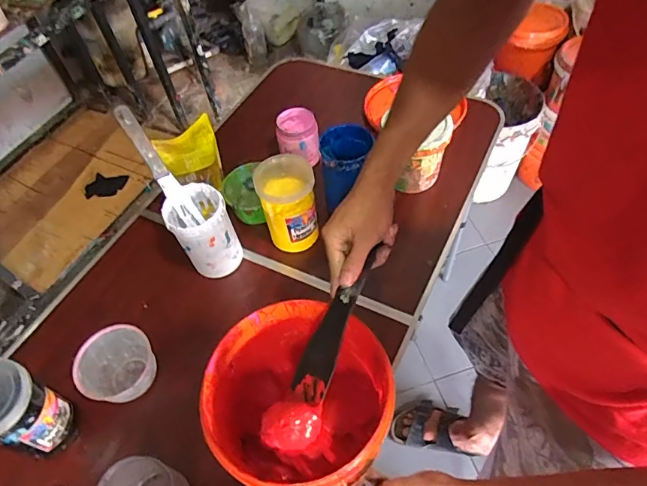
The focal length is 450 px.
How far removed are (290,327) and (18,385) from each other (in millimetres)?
359

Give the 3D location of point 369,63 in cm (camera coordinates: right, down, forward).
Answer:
(16.4, -63.9, 162.6)

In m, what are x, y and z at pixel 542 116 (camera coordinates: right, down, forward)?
(0.709, -0.405, 1.466)

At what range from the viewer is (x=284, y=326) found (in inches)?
24.34

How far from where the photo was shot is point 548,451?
1.722 ft

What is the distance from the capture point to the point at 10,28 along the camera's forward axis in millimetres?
1259

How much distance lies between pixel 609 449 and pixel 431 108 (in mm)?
408

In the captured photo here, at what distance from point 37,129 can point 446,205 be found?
2024 mm

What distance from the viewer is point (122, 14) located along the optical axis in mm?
1772

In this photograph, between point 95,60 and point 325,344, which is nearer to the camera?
point 325,344

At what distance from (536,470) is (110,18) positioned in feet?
6.554

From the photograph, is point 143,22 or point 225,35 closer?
point 143,22

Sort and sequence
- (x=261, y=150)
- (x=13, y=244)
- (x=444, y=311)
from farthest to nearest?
(x=13, y=244)
(x=444, y=311)
(x=261, y=150)

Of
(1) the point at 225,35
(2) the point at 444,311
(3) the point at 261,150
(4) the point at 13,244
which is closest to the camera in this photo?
(3) the point at 261,150

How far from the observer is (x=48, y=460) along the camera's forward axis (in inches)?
24.76

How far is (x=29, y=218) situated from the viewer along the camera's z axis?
1.775 metres

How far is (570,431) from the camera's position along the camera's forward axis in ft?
1.659

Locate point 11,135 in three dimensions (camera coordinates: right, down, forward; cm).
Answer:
(-139.5, -48.0, 200.0)

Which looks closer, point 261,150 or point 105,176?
point 261,150

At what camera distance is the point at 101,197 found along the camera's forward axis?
1.725 m

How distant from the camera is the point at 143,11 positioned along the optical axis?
5.992 feet

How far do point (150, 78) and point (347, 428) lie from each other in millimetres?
2005

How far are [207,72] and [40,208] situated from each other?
889mm
